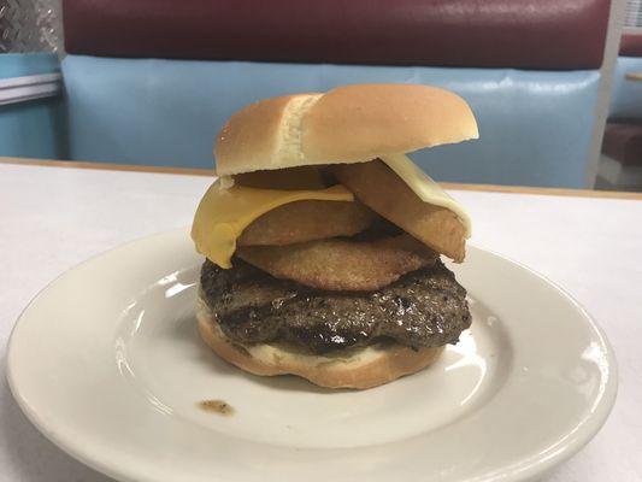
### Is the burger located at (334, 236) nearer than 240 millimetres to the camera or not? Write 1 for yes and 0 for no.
0

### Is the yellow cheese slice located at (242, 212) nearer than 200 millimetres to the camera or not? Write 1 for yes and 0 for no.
0

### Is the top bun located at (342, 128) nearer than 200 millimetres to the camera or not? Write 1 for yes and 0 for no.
0

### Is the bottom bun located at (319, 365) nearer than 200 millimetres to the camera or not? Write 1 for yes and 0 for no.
0

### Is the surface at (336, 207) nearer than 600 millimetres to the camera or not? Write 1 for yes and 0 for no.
1

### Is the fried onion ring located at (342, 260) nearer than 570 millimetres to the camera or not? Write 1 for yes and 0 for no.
1

